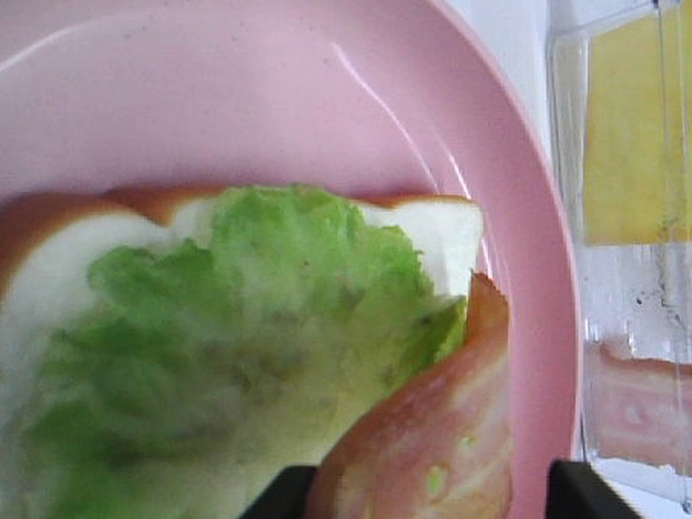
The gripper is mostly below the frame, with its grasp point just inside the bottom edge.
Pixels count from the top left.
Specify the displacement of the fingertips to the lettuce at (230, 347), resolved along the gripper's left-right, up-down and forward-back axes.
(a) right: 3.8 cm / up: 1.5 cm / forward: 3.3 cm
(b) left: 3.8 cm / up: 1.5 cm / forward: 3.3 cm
b

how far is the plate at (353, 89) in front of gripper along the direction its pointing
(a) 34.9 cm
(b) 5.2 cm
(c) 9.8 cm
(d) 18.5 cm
c

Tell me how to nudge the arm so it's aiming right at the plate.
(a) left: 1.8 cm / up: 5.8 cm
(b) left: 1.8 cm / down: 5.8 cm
a

